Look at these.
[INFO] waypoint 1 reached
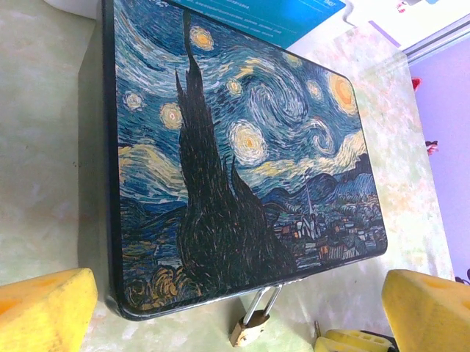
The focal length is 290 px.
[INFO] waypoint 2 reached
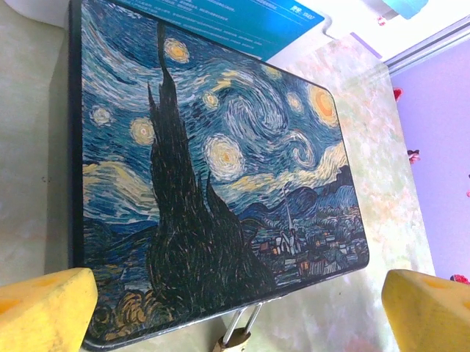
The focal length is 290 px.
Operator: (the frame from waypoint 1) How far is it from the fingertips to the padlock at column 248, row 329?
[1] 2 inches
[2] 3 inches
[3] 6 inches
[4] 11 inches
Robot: 3
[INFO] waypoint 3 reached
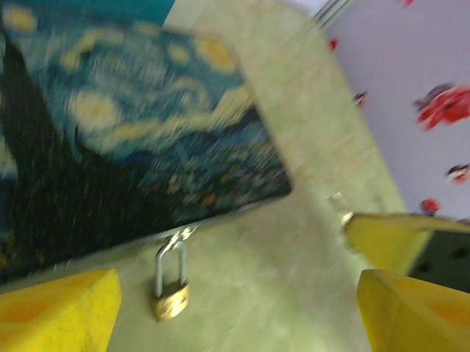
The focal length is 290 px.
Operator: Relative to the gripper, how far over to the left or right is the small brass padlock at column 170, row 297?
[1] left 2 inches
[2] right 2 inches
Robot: 1
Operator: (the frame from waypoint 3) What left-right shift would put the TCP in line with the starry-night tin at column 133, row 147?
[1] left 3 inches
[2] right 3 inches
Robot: 1
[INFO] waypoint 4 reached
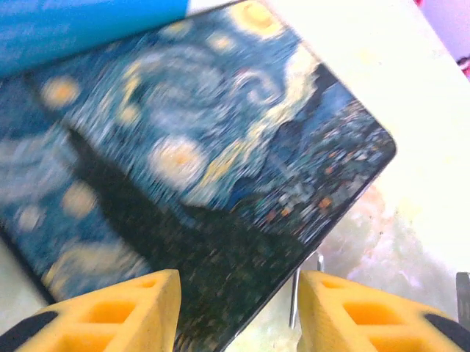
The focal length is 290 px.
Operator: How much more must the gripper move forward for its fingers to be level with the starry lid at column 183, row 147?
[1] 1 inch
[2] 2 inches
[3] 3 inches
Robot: 3
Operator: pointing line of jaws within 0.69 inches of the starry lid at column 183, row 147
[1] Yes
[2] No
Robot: 2
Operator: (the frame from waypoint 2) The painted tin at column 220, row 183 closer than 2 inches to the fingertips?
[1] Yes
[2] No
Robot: 2
